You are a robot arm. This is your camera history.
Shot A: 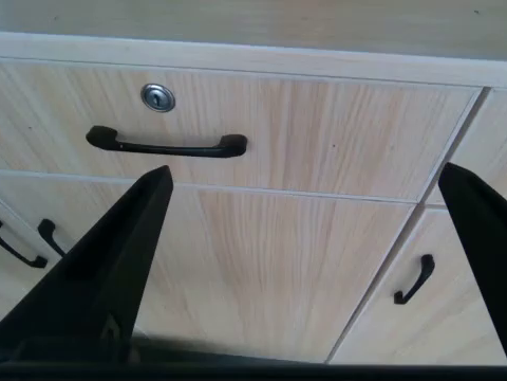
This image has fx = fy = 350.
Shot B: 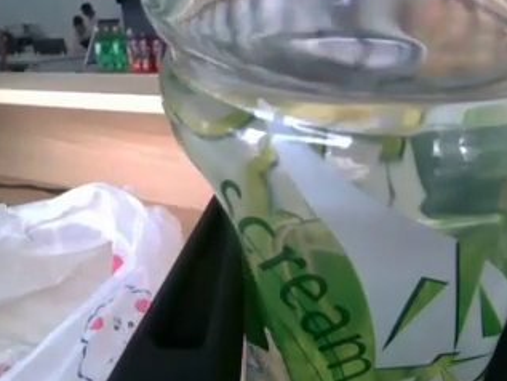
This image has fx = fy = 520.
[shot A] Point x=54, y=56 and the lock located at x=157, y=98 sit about 7.4 cm from each other.
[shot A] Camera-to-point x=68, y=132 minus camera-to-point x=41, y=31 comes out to 8.0 cm.
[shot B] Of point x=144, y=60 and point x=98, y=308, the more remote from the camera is point x=144, y=60.
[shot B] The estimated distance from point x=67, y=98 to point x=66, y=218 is 16.8 cm.
